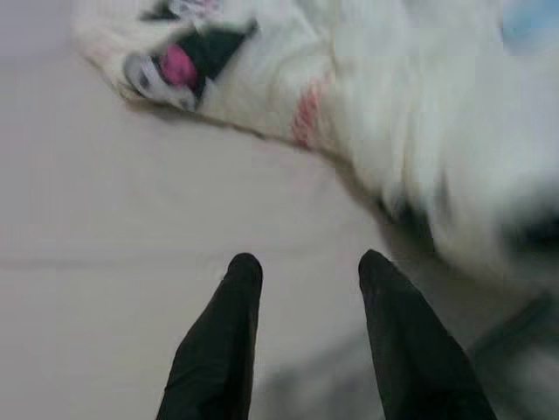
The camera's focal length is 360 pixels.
Camera-to-point at (310, 364) range?
Along the camera's viewing axis, the point at (310, 364) is 25.3 centimeters out.
Does the camera see the point at (44, 280) at a greater distance than the point at (416, 343)?
Yep
Is the point at (250, 54) more remote from the camera than the point at (277, 226)?
Yep
